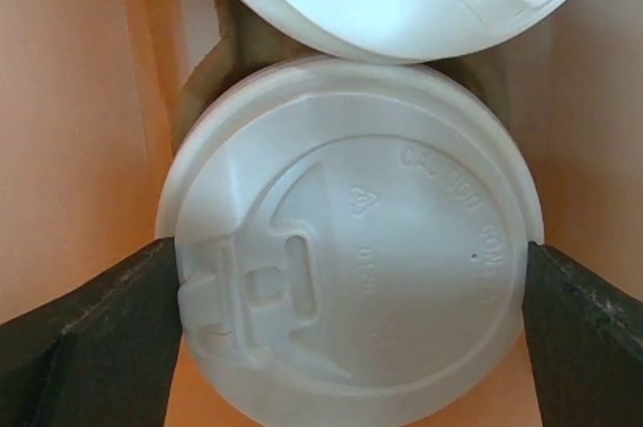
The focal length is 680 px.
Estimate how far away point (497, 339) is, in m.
0.149
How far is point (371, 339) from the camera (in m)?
0.151
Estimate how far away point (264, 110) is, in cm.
13.4
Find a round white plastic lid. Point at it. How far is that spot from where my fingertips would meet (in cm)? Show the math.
Where the fingertips would meet: at (351, 256), depth ~ 14.9 cm
Round white plastic lid: at (351, 218), depth ~ 14.3 cm
Forward = object depth - fingertip depth = 14.3 - 14.9 = -0.6 cm
Right of the fingertips ~ 0.0 cm
Down from the fingertips ~ -0.9 cm
Distance = sqrt(forward**2 + right**2 + down**2) = sqrt((-0.6)**2 + 0.0**2 + (-0.9)**2) = 1.1 cm
